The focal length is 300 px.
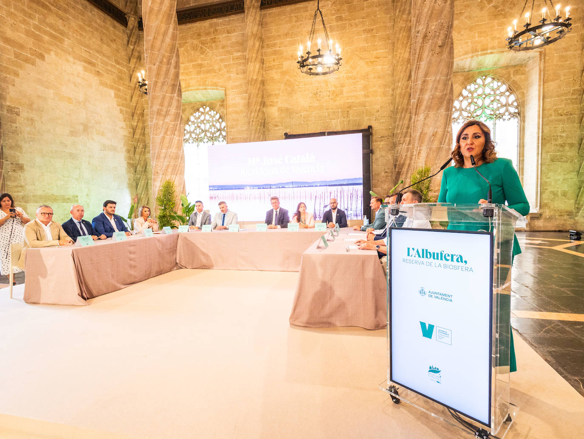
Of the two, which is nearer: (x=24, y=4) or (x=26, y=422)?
(x=26, y=422)

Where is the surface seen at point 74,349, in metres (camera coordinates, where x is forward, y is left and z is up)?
(2.36, 1.72, -1.02)

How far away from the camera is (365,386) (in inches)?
70.2

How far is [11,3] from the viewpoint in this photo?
7.26 meters

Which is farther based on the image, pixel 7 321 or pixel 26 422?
pixel 7 321

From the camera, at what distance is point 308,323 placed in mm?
2688

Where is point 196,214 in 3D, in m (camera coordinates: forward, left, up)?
(6.20, 1.99, 0.10)

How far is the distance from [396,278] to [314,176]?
677 centimetres

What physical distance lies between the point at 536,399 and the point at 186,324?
2.61 metres

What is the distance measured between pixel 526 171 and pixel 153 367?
39.7ft

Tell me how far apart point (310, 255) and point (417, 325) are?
1.33 meters

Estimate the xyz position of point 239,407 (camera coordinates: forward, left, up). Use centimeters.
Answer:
(161, 29, -101)

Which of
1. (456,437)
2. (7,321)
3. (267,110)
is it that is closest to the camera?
(456,437)

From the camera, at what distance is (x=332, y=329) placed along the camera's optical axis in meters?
2.65

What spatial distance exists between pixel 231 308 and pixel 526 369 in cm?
251

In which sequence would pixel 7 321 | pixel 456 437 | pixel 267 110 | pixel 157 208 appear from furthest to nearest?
pixel 267 110
pixel 157 208
pixel 7 321
pixel 456 437

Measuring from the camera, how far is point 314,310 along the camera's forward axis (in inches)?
105

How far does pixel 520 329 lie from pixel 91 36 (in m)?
12.9

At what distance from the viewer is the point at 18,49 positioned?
24.4 feet

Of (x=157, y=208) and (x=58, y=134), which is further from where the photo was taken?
(x=58, y=134)

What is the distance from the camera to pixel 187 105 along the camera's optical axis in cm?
1227

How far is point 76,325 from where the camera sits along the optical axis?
2.84m

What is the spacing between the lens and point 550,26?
659 cm
